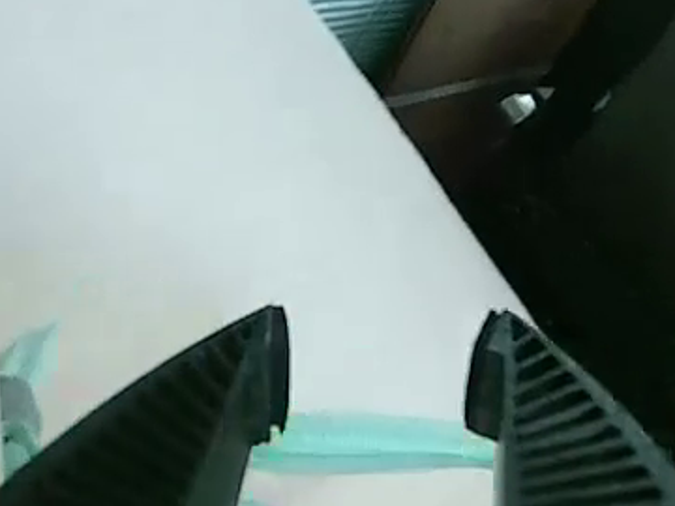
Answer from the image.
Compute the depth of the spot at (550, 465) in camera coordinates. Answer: Depth: 9.5 centimeters.
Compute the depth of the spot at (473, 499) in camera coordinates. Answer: 45.7 centimeters from the camera.
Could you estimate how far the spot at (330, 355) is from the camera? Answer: Depth: 45.6 centimeters.
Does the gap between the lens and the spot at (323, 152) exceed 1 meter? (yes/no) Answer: no
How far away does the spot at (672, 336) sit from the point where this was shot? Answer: Roughly 70.7 centimeters.
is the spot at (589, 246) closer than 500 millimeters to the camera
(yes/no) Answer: no
